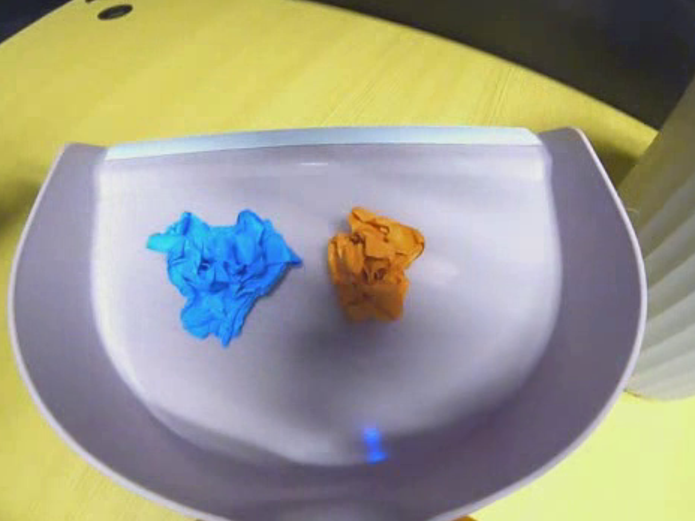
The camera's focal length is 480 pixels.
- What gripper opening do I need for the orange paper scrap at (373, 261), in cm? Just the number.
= 3.0
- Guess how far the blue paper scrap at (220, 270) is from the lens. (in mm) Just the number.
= 162
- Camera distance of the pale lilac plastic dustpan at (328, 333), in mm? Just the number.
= 156
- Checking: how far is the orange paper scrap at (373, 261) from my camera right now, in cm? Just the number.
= 16.1
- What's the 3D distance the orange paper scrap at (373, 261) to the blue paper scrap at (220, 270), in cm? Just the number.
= 5.3
